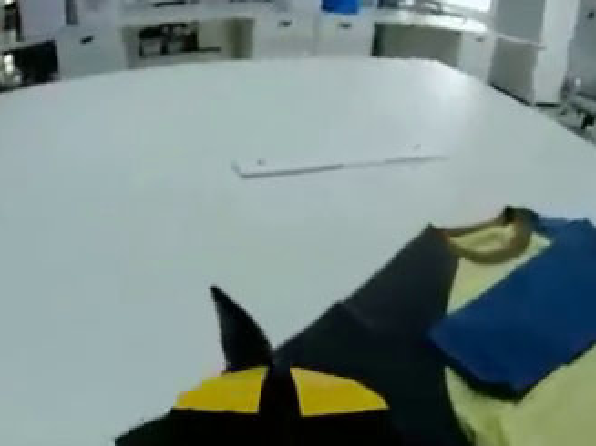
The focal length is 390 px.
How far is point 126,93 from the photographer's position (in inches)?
27.51

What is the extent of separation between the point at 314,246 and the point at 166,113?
0.404 m

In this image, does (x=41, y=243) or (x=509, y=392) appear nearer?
(x=509, y=392)

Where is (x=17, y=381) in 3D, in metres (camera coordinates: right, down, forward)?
(-0.197, 0.116, 0.203)

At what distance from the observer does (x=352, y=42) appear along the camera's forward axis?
228.5 centimetres

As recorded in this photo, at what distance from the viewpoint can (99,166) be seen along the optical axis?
452mm

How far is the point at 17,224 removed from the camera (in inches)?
13.50

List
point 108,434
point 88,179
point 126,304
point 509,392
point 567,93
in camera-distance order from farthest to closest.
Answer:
point 567,93, point 88,179, point 126,304, point 509,392, point 108,434

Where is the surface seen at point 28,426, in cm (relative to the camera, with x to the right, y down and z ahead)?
(-17.1, 13.5, 17.8)

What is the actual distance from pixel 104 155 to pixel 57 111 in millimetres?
278

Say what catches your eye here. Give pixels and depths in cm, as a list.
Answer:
- dark grey sleeve (380, 335): 26.6 cm
- table (79, 235): 33.9 cm
- thin white sheet (334, 161): 48.4 cm

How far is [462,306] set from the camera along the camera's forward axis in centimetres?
28.8

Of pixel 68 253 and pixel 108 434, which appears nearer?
pixel 108 434

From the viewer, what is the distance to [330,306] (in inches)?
11.49

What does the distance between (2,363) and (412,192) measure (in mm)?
443

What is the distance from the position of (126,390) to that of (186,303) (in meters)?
0.087

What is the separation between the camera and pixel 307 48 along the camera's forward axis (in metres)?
2.226

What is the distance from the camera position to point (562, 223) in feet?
1.285
